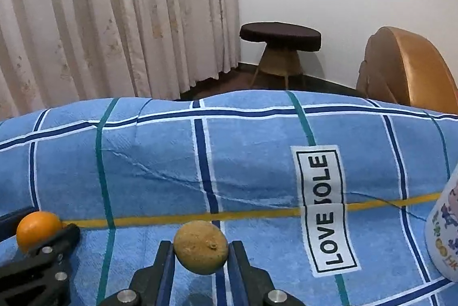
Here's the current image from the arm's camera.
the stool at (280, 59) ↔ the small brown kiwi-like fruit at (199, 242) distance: 1.82 m
